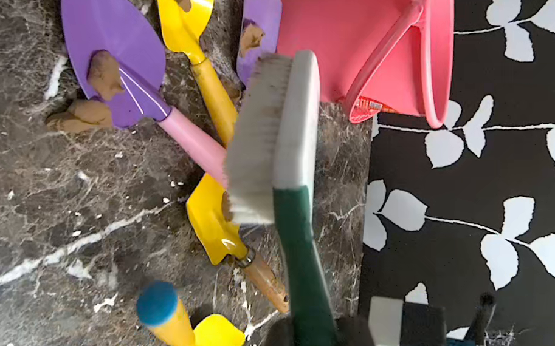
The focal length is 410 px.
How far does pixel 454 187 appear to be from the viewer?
0.837 meters

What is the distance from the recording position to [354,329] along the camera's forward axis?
3.60 inches

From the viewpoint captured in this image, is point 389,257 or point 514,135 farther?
point 389,257

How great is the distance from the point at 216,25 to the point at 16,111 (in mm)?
185

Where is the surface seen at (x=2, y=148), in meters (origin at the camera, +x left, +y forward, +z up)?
(0.145, 0.230, 0.014)

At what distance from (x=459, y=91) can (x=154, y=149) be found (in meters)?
0.719

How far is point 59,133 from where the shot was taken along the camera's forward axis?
25.6cm

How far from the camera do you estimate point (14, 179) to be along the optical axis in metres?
0.239

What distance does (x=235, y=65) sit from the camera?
398 mm

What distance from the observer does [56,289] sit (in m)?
0.272

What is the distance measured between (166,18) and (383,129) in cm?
69.3

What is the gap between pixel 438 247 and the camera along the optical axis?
0.850 metres

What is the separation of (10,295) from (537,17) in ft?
3.030

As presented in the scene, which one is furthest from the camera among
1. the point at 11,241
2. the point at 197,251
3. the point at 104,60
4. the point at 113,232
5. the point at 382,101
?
the point at 382,101

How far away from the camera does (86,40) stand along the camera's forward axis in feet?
0.820

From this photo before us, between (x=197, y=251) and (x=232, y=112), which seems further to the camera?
(x=197, y=251)

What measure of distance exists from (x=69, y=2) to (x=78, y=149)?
0.085 meters

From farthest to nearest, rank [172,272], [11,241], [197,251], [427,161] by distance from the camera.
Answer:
[427,161] > [197,251] > [172,272] > [11,241]

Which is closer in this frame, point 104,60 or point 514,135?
point 104,60

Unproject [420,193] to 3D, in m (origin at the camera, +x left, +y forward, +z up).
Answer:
(-0.307, 0.871, -0.038)

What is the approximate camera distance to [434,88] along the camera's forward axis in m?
0.505

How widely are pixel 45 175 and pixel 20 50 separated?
68 millimetres

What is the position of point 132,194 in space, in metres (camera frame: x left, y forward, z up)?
(0.104, 0.312, -0.012)
